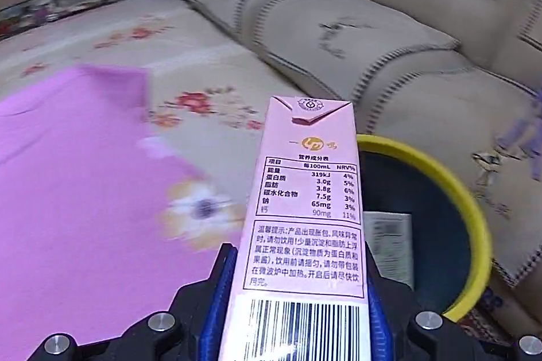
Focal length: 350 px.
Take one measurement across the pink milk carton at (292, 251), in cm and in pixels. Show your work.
Real size: about 3.7 cm
Edges: (238, 250), (364, 254)
Size in the image = sqrt((364 - 238)^2 + (254 - 250)^2) = 126 px
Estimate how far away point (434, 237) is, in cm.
37.9
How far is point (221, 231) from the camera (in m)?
0.233
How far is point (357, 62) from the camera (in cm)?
98.4
